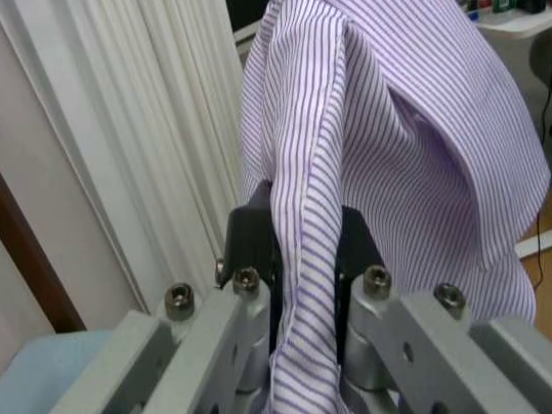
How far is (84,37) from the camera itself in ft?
2.803

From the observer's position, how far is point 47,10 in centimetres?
82.1

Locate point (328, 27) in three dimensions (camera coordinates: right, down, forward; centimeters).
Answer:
(2.0, -5.2, 12.9)

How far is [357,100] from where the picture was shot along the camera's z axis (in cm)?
14.6

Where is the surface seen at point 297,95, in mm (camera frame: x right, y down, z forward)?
(8, -30, 121)

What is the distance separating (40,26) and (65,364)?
2.216 ft

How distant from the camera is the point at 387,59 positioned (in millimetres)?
147

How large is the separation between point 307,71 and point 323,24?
0.71 inches

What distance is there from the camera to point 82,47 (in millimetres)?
866

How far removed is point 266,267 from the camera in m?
0.098

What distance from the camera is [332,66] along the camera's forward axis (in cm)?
12.5

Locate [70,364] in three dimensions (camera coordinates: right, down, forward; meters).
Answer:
(-0.353, 0.202, 0.545)

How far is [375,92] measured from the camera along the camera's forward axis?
144 mm

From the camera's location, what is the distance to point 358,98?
0.146 m
